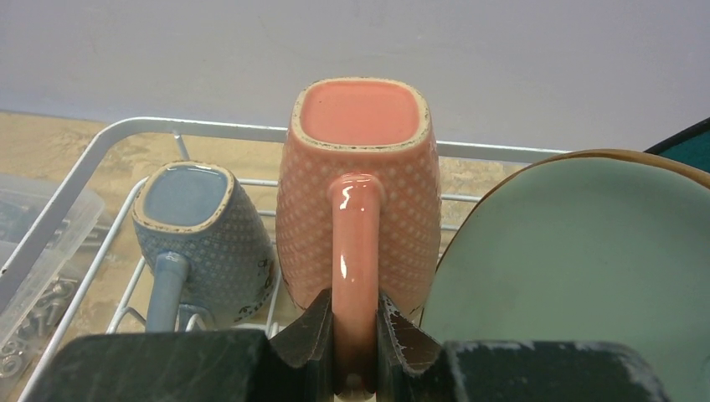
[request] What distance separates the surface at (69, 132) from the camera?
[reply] 34.5 cm.
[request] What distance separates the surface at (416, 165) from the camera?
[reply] 12.3 cm.
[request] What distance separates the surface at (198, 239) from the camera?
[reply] 16.3 cm.
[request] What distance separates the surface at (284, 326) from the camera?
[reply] 24.8 cm.
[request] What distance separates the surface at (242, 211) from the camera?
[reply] 17.9 cm.
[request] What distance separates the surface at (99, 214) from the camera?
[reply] 25.3 cm.
